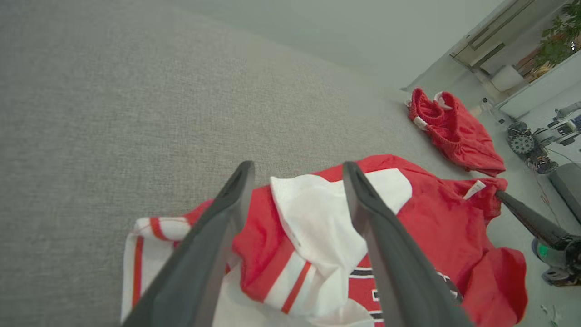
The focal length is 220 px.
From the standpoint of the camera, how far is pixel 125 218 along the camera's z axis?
0.120 meters

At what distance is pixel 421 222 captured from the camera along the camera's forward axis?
0.232m

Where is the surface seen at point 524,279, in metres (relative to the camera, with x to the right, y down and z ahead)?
(0.255, 0.135, 0.223)

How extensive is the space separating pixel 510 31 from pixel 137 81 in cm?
413.6

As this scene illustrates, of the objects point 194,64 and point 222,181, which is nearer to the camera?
point 222,181

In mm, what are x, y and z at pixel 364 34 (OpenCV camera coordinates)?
(205, -334, 599)

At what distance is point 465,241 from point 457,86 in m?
2.973

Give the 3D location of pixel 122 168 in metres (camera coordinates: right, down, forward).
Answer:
(-0.101, 0.007, 0.131)

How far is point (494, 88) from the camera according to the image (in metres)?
3.280

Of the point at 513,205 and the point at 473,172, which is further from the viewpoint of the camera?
the point at 473,172

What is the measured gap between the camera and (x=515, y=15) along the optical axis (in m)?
2.453

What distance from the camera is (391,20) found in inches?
22.70

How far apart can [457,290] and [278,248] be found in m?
0.204

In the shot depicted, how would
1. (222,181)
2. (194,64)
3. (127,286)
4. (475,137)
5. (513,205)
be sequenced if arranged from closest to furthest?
(127,286)
(222,181)
(194,64)
(513,205)
(475,137)

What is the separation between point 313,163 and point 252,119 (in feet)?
0.226

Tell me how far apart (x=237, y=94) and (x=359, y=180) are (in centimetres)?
15.8

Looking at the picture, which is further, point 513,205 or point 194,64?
point 513,205

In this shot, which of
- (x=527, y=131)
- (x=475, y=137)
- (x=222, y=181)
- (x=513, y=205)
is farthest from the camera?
(x=527, y=131)

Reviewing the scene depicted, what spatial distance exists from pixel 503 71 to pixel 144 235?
4.707 meters

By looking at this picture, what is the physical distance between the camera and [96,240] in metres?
0.110

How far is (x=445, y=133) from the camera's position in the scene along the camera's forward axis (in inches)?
14.02

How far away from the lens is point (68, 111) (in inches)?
5.19

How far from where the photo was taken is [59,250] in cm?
10.1
